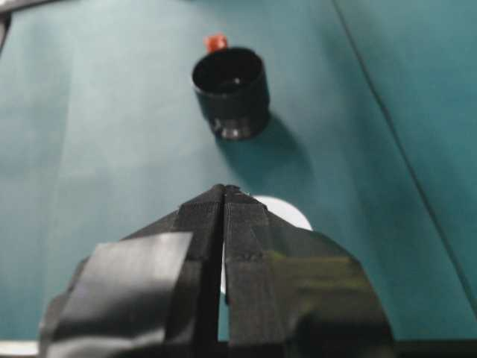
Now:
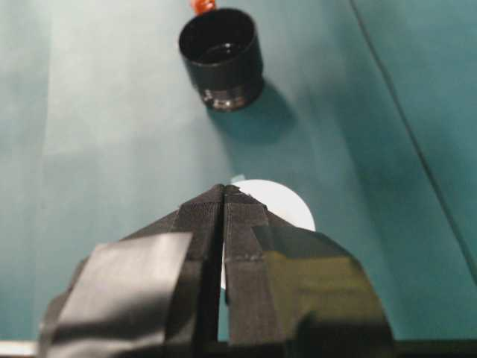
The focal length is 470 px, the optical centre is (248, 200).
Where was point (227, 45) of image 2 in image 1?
[237, 80]
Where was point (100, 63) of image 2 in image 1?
[117, 96]
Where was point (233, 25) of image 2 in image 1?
[243, 62]
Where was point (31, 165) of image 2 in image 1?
[46, 186]
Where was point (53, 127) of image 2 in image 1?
[69, 152]
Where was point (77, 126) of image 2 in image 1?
[92, 151]
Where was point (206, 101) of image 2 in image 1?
[215, 131]
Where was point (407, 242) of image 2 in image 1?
[405, 262]
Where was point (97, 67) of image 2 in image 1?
[113, 99]
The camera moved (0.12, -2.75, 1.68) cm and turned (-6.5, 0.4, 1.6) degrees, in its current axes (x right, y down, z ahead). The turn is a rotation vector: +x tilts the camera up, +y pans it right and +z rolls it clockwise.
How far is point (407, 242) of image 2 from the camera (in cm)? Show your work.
Same point in image 1: (405, 262)
Lens distortion: small
Without the rotation = (405, 262) rotated by (6.5, -0.4, -1.6) degrees = (401, 204)
Disparity in y = 204 − 242 = -38 px
Pixels from centre = 204 − 200 = 4 px
Depth = (focal length × move down − pixels from centre × move ahead) ÷ disparity = (470 × (-2.75) − 4 × 1.68) ÷ (-38) = (-1292.5 − 6.72) ÷ (-38) = -1299.22 ÷ (-38) = 34.2 cm
